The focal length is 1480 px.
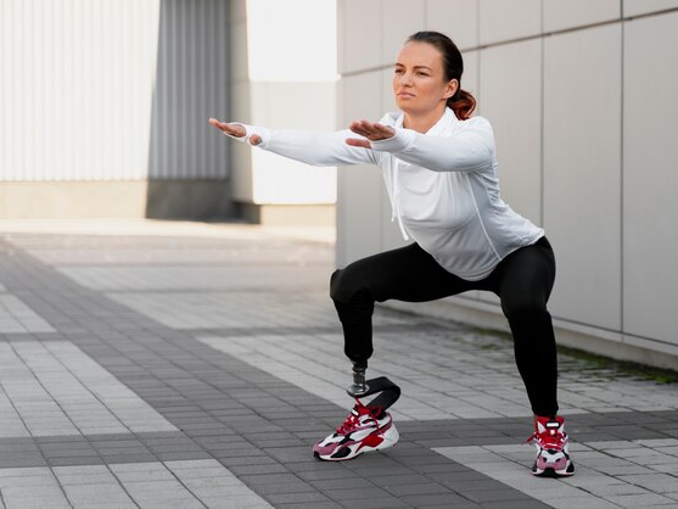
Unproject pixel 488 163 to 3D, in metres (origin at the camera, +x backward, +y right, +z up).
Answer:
(-5.56, 0.56, 0.34)

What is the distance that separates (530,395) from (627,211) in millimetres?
3469

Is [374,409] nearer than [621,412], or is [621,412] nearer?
[374,409]

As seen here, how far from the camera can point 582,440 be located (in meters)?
6.62

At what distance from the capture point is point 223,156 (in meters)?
27.7

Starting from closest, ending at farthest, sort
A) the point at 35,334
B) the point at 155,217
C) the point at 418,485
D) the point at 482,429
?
the point at 418,485 < the point at 482,429 < the point at 35,334 < the point at 155,217

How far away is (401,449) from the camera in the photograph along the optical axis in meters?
6.36

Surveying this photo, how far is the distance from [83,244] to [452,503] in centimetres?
1582

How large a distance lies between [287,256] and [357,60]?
586 cm

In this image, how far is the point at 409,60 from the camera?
5708mm

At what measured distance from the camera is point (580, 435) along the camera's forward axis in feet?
22.1

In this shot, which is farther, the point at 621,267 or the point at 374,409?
the point at 621,267

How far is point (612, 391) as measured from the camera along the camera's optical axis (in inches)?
319

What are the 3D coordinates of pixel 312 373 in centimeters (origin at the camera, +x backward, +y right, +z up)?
(-879, -16, -70)

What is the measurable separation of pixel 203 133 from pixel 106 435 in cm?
2106

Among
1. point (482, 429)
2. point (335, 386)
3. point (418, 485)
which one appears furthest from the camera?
point (335, 386)

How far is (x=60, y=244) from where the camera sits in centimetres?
2056

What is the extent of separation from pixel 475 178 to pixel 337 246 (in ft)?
26.8

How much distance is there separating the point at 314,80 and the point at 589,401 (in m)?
18.0

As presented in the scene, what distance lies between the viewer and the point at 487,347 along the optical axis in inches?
398

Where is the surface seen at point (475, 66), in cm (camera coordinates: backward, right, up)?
(-1118, 103, 142)

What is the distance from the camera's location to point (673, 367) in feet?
28.5
